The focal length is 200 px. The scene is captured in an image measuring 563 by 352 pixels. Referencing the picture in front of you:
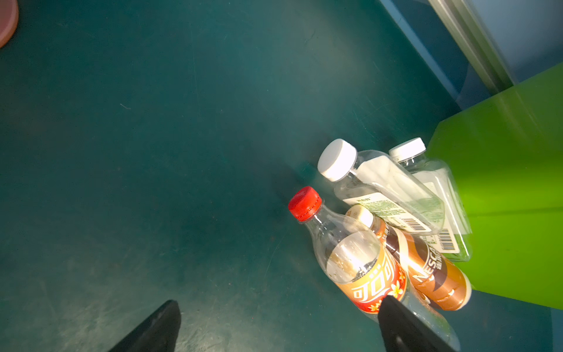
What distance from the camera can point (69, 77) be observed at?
14.8cm

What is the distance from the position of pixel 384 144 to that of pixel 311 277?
0.217 m

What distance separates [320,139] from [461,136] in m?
0.243

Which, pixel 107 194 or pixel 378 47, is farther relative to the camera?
pixel 378 47

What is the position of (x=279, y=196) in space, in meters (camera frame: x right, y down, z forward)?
(0.003, 0.007, 0.209)

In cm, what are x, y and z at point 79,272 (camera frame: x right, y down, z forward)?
(-13.6, 5.2, 13.5)

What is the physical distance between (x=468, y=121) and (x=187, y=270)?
44.8 centimetres

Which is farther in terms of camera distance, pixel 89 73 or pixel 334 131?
pixel 334 131

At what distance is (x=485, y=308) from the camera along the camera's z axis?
0.360 meters

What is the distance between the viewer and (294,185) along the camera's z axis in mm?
219

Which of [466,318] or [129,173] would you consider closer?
[129,173]

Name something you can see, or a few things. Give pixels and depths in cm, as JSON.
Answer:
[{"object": "orange label", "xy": [359, 267], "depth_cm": 17.1}]

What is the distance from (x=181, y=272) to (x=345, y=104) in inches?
10.68

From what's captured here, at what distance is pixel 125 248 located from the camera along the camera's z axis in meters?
0.147

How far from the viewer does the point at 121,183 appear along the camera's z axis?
15.2 cm

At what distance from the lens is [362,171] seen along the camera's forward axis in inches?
7.64

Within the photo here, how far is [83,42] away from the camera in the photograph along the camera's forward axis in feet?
0.510

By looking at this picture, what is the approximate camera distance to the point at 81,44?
0.508 feet
